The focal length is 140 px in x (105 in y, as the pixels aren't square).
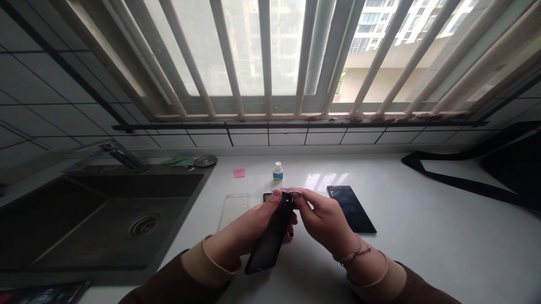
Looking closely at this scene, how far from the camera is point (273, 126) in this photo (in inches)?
20.01

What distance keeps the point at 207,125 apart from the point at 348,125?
1.702 ft

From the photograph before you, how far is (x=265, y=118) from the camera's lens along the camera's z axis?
1.578ft

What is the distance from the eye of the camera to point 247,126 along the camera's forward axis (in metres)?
0.496

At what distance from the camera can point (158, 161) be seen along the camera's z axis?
22.54 inches

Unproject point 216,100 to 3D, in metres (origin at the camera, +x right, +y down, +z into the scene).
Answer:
(-0.193, -0.230, 0.449)

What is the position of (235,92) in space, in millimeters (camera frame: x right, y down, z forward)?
(-121, -249, 421)

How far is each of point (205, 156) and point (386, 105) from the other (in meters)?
0.721

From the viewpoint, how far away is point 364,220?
337 millimetres

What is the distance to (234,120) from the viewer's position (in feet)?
1.582

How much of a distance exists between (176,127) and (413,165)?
91.4cm

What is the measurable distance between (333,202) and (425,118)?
568 mm

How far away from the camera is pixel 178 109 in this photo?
46.1 centimetres

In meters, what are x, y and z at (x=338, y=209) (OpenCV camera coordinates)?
(0.110, 0.131, 0.233)

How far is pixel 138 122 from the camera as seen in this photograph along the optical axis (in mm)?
468

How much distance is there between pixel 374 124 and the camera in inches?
19.70

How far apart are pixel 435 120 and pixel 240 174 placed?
0.751m

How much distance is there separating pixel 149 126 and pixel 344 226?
2.250 ft
